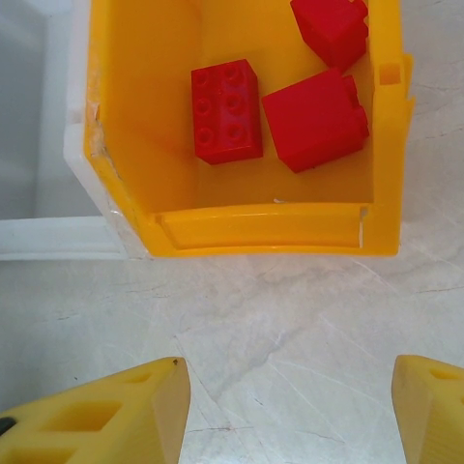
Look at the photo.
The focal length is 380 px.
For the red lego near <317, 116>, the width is 1.6 inches.
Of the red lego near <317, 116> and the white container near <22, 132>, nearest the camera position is the red lego.
